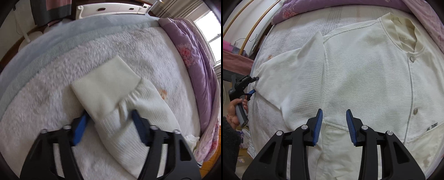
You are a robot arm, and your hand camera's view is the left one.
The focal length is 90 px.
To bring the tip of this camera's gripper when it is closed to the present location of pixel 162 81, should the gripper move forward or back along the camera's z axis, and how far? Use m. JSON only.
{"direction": "forward", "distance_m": 0.084}

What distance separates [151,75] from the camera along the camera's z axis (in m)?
0.20

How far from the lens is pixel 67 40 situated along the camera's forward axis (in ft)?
0.52

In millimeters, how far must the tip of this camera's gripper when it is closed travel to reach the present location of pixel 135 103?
43

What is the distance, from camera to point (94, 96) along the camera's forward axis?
13.2 centimetres

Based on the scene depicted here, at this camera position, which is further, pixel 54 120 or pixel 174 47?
pixel 174 47

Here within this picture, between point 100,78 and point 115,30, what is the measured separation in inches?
6.36

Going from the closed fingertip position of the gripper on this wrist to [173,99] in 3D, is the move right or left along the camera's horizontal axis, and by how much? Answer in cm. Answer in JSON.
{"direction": "right", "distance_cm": 21.2}

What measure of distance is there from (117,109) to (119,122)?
0.069 ft

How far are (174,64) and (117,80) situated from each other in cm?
28.0

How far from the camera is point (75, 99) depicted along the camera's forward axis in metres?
0.14

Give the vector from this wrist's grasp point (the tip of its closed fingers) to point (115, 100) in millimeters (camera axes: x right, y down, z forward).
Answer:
(8, -17, 3)

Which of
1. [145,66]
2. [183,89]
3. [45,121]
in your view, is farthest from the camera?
[183,89]

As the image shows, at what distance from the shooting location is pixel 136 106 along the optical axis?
5.24 inches

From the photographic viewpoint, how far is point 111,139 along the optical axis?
12.3 cm

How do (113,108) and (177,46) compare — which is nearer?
(113,108)

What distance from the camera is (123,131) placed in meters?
0.13

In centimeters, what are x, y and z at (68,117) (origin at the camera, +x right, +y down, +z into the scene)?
(-7.6, 5.1, 13.3)

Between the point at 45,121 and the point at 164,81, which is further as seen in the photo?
the point at 164,81

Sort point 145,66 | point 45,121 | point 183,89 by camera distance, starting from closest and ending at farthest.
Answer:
point 45,121 → point 145,66 → point 183,89

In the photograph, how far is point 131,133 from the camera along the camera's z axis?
12.8 centimetres

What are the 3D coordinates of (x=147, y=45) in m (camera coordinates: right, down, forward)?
(0.116, -0.138, 0.227)

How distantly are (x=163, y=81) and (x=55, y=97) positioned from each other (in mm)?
274

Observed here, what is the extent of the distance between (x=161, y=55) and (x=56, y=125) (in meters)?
0.35

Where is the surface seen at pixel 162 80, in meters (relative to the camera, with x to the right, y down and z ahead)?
(0.153, -0.026, 0.216)

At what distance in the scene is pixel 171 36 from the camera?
301 millimetres

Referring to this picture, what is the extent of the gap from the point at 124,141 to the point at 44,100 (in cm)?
16.7
